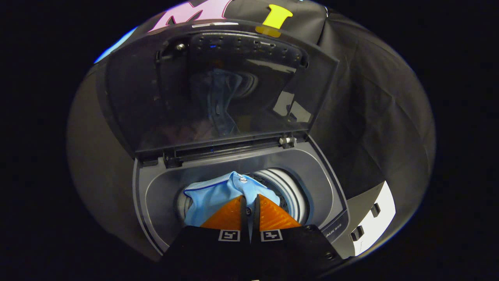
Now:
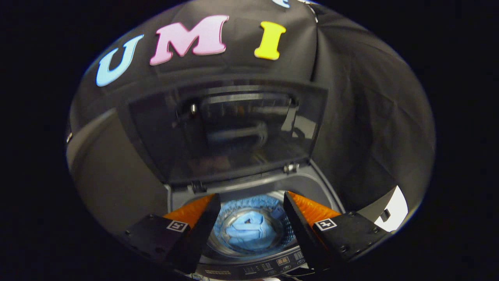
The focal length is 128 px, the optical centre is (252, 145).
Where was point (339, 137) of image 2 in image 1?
[330, 123]
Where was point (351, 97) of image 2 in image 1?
[348, 85]
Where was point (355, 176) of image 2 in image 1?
[342, 165]
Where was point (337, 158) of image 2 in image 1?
[325, 144]
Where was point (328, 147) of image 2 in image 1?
[316, 132]
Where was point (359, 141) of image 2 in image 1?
[350, 129]
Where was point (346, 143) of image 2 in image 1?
[336, 129]
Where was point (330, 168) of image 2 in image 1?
hidden
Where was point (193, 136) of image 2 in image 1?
[169, 85]
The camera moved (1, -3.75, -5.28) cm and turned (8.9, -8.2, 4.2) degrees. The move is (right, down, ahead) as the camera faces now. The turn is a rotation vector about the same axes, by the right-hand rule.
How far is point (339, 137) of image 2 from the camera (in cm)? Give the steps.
Same point in image 1: (330, 123)
Lens distortion: too large to triangulate
Estimated depth ≈ 63.8 cm
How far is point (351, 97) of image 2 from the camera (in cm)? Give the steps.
Same point in image 1: (348, 85)
Lens distortion: too large to triangulate
Estimated depth ≈ 48.8 cm
